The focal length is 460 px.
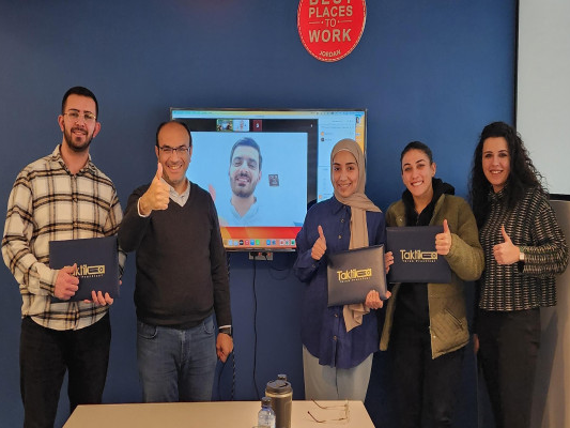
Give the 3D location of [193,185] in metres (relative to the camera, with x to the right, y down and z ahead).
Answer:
(-0.45, -0.14, 2.24)

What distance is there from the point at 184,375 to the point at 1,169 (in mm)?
1814

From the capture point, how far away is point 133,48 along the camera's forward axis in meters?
2.84

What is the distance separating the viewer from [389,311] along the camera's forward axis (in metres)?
2.30

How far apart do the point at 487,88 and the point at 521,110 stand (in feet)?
0.81

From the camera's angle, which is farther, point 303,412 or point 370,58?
point 370,58

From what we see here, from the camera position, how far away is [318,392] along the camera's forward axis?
88.4 inches

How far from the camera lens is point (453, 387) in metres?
2.21

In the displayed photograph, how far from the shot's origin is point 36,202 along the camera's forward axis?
2033mm

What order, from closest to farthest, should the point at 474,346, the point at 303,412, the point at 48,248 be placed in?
the point at 303,412
the point at 48,248
the point at 474,346

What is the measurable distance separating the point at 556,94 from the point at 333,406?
214 cm

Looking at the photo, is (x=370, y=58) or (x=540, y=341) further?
(x=370, y=58)

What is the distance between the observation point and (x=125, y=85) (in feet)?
9.36

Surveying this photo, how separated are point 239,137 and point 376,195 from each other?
0.94 metres

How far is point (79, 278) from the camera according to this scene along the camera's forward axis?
1956 mm

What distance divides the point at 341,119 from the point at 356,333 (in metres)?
1.27

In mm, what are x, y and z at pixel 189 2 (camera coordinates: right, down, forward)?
(-594, -1318, 2841)

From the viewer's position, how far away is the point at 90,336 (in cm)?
210

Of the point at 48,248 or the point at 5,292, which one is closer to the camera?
the point at 48,248

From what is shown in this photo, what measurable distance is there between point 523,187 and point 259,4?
73.8 inches

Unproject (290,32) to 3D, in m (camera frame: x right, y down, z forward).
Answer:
(0.03, -1.13, 2.85)

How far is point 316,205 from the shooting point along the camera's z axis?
240 centimetres

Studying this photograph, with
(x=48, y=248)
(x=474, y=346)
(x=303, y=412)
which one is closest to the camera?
(x=303, y=412)
